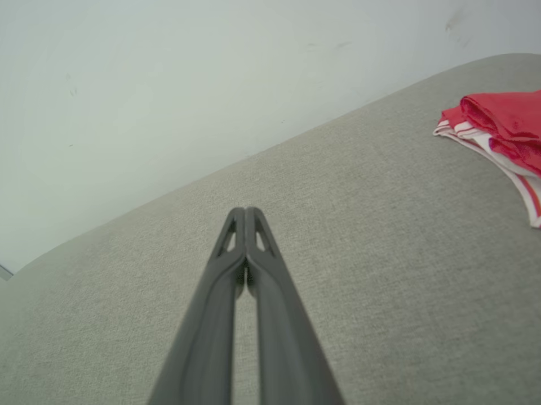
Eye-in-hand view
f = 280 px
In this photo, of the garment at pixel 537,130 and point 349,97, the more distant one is point 349,97.
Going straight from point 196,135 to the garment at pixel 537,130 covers 565 mm.
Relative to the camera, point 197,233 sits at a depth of 335 mm.
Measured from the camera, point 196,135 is 624 mm away.
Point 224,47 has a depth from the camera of 529 mm.
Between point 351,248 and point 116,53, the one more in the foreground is point 351,248.
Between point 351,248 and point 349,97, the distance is 455 mm.
